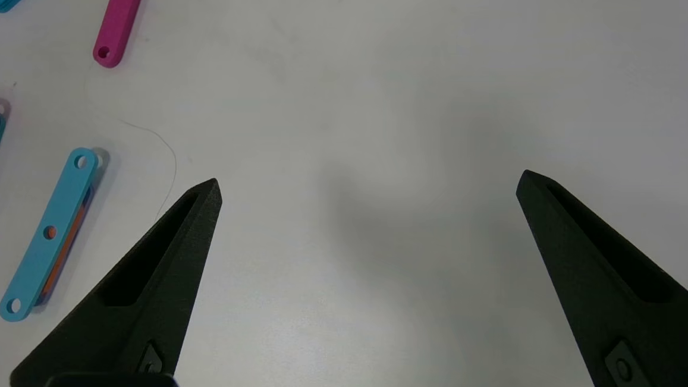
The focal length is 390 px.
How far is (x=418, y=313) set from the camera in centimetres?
22.9

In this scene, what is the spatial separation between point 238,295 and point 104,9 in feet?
0.770

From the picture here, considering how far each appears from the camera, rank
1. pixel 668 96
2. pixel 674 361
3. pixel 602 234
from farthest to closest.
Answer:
pixel 668 96 > pixel 602 234 > pixel 674 361

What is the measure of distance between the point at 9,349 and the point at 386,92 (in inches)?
11.83

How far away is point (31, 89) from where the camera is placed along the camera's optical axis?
281mm

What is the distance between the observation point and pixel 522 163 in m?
0.241

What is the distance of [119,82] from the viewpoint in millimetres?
275

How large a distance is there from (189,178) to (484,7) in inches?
8.96

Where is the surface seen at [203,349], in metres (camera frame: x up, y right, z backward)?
(-0.097, -0.087, -0.236)

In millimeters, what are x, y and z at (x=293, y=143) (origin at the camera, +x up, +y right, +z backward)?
(33, -33, -256)

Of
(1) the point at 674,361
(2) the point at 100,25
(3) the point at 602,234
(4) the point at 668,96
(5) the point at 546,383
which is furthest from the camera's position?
(2) the point at 100,25

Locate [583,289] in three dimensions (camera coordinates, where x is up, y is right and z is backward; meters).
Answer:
(-0.023, 0.057, -0.091)

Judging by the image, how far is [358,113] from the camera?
0.256 m

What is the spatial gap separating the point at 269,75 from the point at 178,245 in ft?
0.644

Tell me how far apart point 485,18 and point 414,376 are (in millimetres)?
232

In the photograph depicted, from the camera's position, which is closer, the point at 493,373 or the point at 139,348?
the point at 139,348

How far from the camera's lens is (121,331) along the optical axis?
0.071 meters

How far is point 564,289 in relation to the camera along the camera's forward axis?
9.9 centimetres

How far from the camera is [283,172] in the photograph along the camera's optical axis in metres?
0.253

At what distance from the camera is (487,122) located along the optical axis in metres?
0.247

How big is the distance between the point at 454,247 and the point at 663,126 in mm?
147

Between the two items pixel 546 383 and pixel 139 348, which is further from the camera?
pixel 546 383

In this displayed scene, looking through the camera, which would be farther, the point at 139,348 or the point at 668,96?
the point at 668,96
